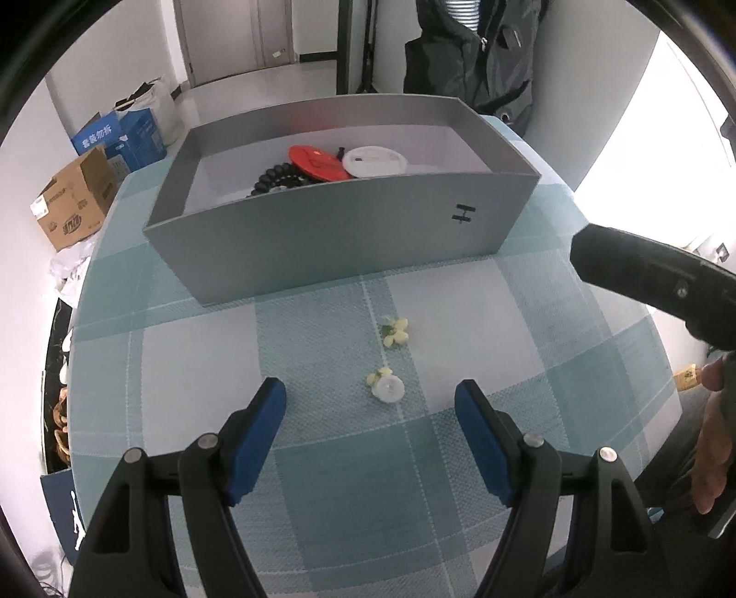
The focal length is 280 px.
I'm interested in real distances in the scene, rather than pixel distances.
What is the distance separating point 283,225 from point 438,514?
0.449 feet

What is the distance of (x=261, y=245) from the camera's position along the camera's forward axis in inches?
4.30

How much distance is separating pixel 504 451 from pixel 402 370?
6.6cm

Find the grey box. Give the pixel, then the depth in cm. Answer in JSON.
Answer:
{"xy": [340, 239], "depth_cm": 12.0}

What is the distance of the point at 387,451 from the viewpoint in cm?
11.1

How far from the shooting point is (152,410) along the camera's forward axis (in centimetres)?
10.7

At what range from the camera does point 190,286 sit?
0.119m

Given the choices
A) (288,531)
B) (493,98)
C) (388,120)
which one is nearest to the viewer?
(288,531)

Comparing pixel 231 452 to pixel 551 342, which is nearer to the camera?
pixel 231 452

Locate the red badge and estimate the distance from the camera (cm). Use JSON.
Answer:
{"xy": [318, 162], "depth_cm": 14.5}

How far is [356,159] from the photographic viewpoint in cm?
16.2

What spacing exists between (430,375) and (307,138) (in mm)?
162

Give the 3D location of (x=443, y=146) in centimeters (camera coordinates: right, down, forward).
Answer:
(5.6, -12.5, 18.2)

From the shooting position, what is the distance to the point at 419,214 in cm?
11.6

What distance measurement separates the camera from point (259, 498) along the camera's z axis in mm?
96

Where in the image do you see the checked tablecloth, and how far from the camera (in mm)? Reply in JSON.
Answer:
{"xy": [574, 349], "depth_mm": 136}

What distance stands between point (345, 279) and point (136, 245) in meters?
0.162

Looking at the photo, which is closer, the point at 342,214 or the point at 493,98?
the point at 342,214

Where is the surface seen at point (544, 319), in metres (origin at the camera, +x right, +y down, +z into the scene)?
(0.103, 0.004, 0.143)

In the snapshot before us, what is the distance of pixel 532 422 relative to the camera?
11.7 cm

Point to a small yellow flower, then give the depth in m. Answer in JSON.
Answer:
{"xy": [384, 372], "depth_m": 0.122}
